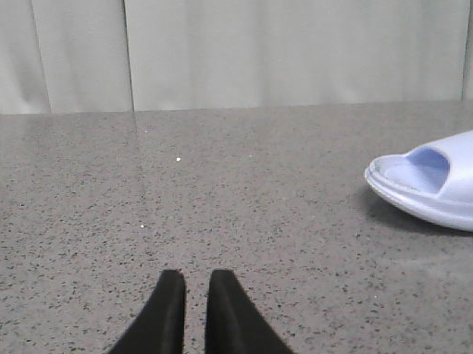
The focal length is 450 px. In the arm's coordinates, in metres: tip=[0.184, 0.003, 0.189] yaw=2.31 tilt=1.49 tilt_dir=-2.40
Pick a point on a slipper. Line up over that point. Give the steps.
Slipper: pixel (441, 182)
Where the gripper would land: below the image
Offset right in the image ~ 0.172 m
Offset up in the image ~ 0.202 m
Image right, in the arm's axes = (cos(yaw), sin(yaw)) = (cos(2.31), sin(2.31)) = (-0.674, 0.739)
Image up, in the arm's axes = (-sin(yaw), cos(yaw)) = (-0.739, -0.674)
Move = offset right * image right + offset up * image up = 0.172 * (-0.674, 0.739) + 0.202 * (-0.739, -0.674) = (-0.265, -0.009) m
Goal = tip + move = (0.184, 0.003) + (-0.265, -0.009) = (-0.081, -0.006) m
Length of the move = sqrt((-0.265)**2 + (-0.009)**2) = 0.265 m
Already lined up (within 0.02 m)? 0.265 >= 0.02, so no
